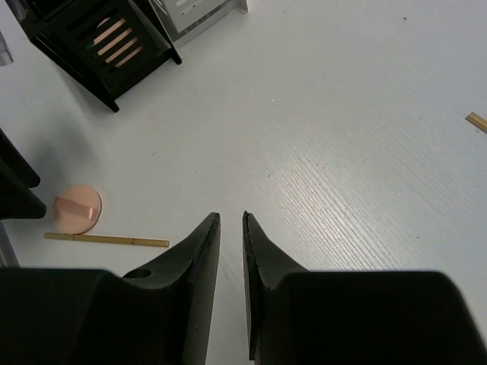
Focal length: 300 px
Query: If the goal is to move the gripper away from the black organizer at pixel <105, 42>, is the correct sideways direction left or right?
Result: Right.
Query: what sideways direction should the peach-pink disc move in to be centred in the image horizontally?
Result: Right.
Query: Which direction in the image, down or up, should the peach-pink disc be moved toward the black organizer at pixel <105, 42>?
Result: Up.
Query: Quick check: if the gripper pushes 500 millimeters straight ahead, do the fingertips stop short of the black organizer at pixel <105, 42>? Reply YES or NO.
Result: NO.
